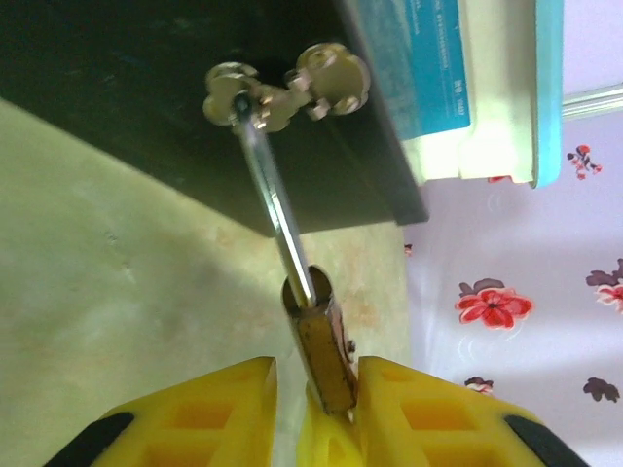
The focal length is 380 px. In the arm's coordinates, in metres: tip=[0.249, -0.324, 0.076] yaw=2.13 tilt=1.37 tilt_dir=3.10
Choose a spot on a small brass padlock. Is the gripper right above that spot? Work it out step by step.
Small brass padlock: at (320, 355)
Spot straight below the gripper: (124, 358)
Offset right in the picture ≈ -0.010 m, after correcting for the viewing angle (in raw pixels, the point is right of the landing spot)
Offset up in the picture ≈ -0.002 m
Picture right, in the arm's axes = (cos(yaw), sin(yaw)) = (cos(2.13), sin(2.13)) = (-0.531, 0.848)
Picture up, in the arm's axes = (-sin(yaw), cos(yaw)) = (-0.848, -0.531)
Move = offset right × picture right + offset up × picture up = -0.010 × (-0.531, 0.848) + (-0.002) × (-0.848, -0.531) = (0.007, -0.007) m
Target = tip + move = (0.249, -0.324) + (0.007, -0.007) = (0.256, -0.331) m
Length of the move = √(0.007² + (-0.007)²) = 0.010 m
Lined up (within 0.02 m)? 0.010 < 0.02, so yes
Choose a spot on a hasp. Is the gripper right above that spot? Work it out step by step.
Hasp: at (282, 92)
Spot straight below the gripper: (124, 358)
Offset right in the picture ≈ -0.040 m, after correcting for the viewing angle (in raw pixels, the point is right of the landing spot)
Offset up in the picture ≈ 0.047 m
Picture right, in the arm's axes = (cos(yaw), sin(yaw)) = (cos(2.13), sin(2.13)) = (-0.531, 0.848)
Picture up, in the arm's axes = (-sin(yaw), cos(yaw)) = (-0.848, -0.531)
Move = offset right × picture right + offset up × picture up = -0.040 × (-0.531, 0.848) + 0.047 × (-0.848, -0.531) = (-0.019, -0.059) m
Target = tip + move = (0.249, -0.324) + (-0.019, -0.059) = (0.230, -0.383) m
Length of the move = √((-0.019)² + (-0.059)²) = 0.062 m
Lined up (within 0.02 m)? 0.062 ≥ 0.02, so no
